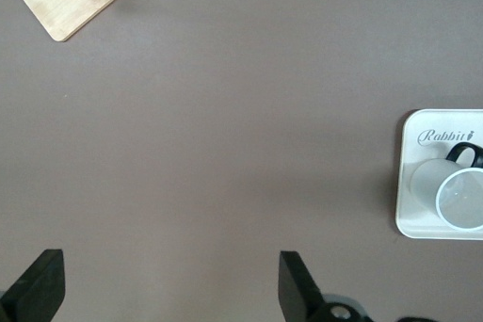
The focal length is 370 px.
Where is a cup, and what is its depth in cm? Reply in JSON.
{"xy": [456, 192], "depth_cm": 61.3}
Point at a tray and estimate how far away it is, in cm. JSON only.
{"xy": [432, 131], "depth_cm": 59.9}
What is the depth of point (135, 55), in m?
0.617
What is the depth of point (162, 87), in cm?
62.2
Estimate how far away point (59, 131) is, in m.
0.646
